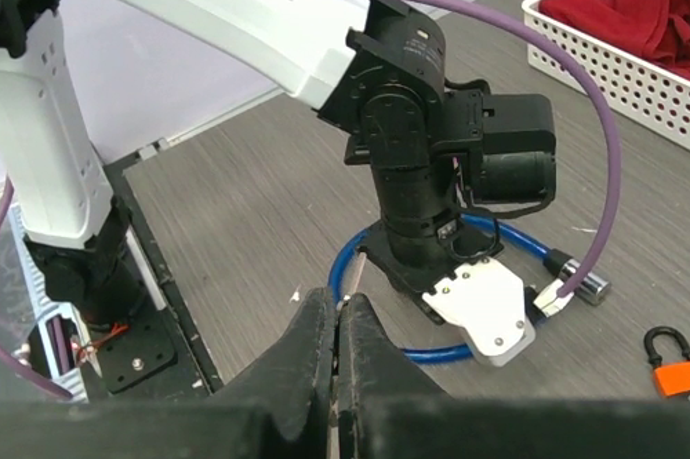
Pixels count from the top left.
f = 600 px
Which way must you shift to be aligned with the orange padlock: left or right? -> Right.
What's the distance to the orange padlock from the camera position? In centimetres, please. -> 45.4 centimeters.
